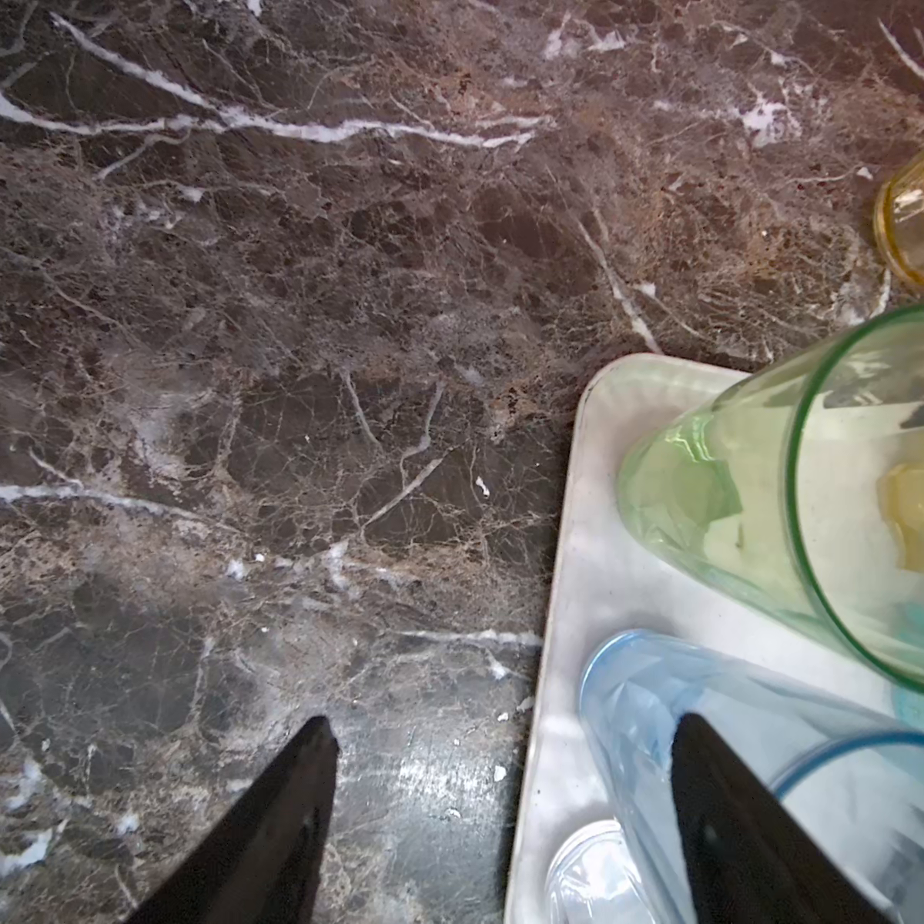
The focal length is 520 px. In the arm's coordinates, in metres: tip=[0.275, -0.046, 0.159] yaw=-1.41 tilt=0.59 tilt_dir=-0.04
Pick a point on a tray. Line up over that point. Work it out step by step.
Tray: pixel (614, 588)
Where the gripper would land: (453, 603)
Gap right in the picture ≈ 0.077 m
Gap up in the picture ≈ 0.005 m
Picture right, in the arm's axes = (cos(yaw), sin(yaw)) = (cos(-1.41), sin(-1.41)) = (0.160, -0.987)
Picture up, in the arm's axes = (-sin(yaw), cos(yaw)) = (0.987, 0.160)
Move = gap right × picture right + gap up × picture up = 0.077 × (0.160, -0.987) + 0.005 × (0.987, 0.160) = (0.017, -0.075) m
New position = tip + move = (0.275, -0.046) + (0.017, -0.075) = (0.292, -0.121) m
Distance to move = √(0.017² + (-0.075)²) = 0.077 m
Already lined up (within 0.02 m)? 0.077 ≥ 0.02, so no
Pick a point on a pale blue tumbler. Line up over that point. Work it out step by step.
Pale blue tumbler: pixel (917, 819)
Where the gripper would land: (453, 603)
Gap right in the picture ≈ 0.118 m
Gap up in the picture ≈ -0.037 m
Picture right, in the arm's axes = (cos(yaw), sin(yaw)) = (cos(-1.41), sin(-1.41)) = (0.160, -0.987)
Picture up, in the arm's axes = (-sin(yaw), cos(yaw)) = (0.987, 0.160)
Move = gap right × picture right + gap up × picture up = 0.118 × (0.160, -0.987) + (-0.037) × (0.987, 0.160) = (-0.018, -0.122) m
New position = tip + move = (0.275, -0.046) + (-0.018, -0.122) = (0.257, -0.168) m
Distance to move = √((-0.018)² + (-0.122)²) = 0.123 m
Already lined up (within 0.02 m)? 0.123 ≥ 0.02, so no
